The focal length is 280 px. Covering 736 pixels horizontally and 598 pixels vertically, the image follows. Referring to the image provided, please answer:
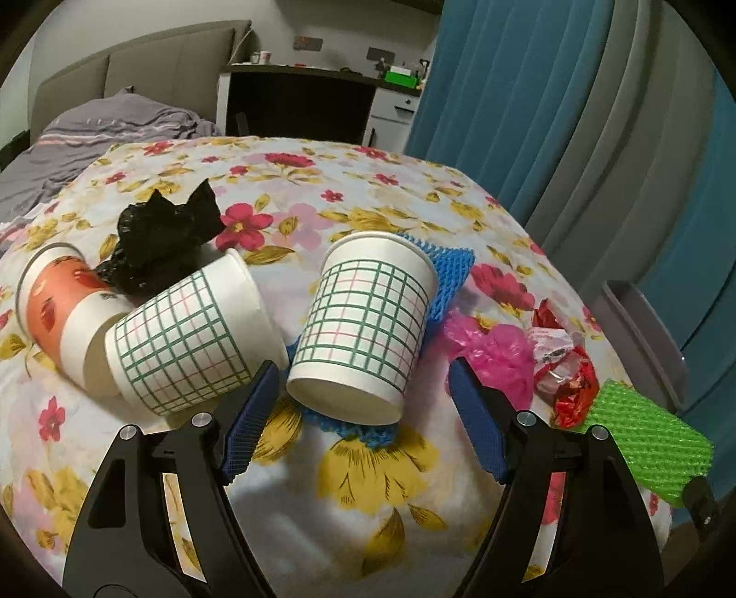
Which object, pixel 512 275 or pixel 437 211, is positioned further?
pixel 437 211

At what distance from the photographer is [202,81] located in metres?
0.957

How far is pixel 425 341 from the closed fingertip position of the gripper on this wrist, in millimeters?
75

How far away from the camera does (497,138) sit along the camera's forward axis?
64.2cm

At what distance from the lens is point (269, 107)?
120.4cm

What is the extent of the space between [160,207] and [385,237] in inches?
5.22

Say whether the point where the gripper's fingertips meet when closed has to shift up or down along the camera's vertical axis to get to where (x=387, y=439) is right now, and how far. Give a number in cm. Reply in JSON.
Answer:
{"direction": "down", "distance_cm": 3.9}

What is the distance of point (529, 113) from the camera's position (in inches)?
19.90

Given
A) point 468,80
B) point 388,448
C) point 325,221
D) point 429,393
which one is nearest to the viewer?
point 388,448

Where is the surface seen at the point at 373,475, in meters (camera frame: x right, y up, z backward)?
(0.005, -0.092, -0.120)

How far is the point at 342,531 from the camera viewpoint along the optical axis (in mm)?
96

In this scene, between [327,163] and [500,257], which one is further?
[327,163]

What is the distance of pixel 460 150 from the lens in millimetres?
827

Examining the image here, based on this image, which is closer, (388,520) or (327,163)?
(388,520)

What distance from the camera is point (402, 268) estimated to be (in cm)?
12.9

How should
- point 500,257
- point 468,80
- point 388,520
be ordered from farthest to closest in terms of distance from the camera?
point 468,80, point 500,257, point 388,520

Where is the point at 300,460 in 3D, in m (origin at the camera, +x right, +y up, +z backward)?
(-0.032, -0.083, -0.118)

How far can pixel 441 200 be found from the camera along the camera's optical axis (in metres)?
0.398

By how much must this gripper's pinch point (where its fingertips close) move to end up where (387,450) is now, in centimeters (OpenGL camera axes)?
(1.2, -4.9, -0.1)

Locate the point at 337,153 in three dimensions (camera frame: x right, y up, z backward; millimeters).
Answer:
(-48, 248, -455)

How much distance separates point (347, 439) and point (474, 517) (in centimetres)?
8.7

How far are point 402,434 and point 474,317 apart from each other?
0.125 m

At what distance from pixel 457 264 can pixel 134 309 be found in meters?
0.244

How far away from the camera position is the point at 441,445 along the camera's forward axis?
0.456ft

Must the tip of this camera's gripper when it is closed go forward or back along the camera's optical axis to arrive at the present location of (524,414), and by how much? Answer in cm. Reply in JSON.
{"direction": "back", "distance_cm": 5.9}

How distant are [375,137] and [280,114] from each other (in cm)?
54.7

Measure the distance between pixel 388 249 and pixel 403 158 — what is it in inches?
18.79
